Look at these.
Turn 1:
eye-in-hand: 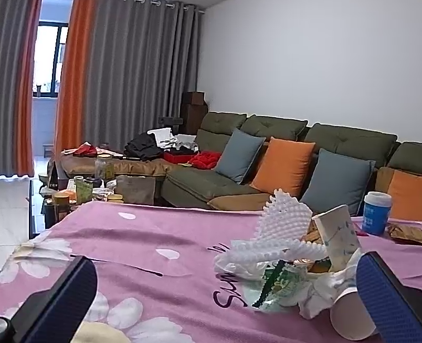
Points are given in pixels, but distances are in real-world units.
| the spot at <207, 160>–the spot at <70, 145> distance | 1.86 m |
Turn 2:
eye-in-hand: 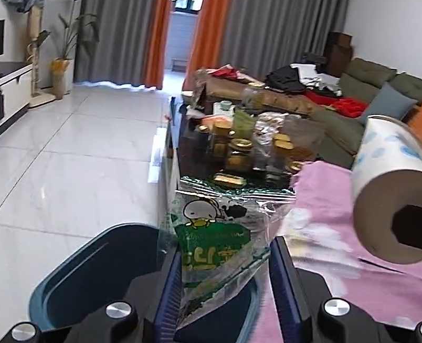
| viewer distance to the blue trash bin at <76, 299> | 0.34 m |
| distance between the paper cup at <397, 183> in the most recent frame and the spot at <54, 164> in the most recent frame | 2.01 m |
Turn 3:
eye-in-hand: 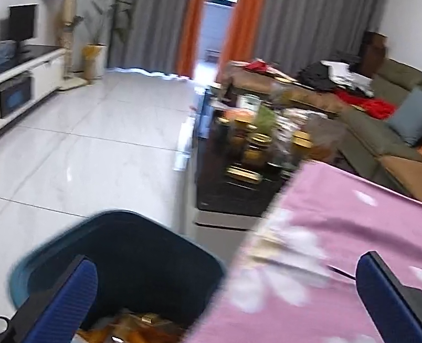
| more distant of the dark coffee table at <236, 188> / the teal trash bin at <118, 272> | the dark coffee table |
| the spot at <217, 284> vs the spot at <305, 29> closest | the spot at <217, 284> |
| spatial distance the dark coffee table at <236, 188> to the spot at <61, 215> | 0.83 m |
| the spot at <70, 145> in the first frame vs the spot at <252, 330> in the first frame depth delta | 3.40 m |
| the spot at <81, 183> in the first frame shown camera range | 1.35 m |
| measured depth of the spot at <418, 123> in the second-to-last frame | 1.84 m |
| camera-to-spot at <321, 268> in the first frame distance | 0.37 m |
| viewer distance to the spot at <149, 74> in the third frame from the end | 4.02 m |
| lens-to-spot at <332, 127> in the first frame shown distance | 2.17 m |
